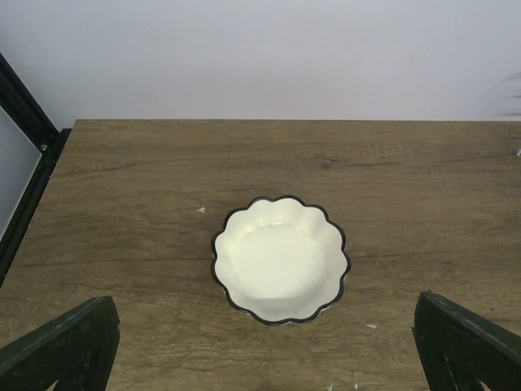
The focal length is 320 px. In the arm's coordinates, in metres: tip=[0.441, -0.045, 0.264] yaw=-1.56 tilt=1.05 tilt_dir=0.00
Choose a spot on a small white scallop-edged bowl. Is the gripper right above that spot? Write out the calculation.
Small white scallop-edged bowl: at (281, 265)
Where the gripper would land: (262, 388)
Gap right in the picture: about 0.021 m
Gap up in the picture: about 0.118 m
Picture right, in the arm's axes = (cos(yaw), sin(yaw)) = (cos(-1.56), sin(-1.56)) = (0.011, -1.000)
Picture up, in the arm's axes = (-sin(yaw), cos(yaw)) = (1.000, 0.011)
Move = gap right * picture right + gap up * picture up = 0.021 * (0.011, -1.000) + 0.118 * (1.000, 0.011) = (0.118, -0.020) m
New position = tip + move = (0.441, -0.045) + (0.118, -0.020) = (0.559, -0.065) m
Distance to move = sqrt(0.118^2 + (-0.020)^2) = 0.120 m
Lined up (within 0.02 m)? 0.120 >= 0.02, so no
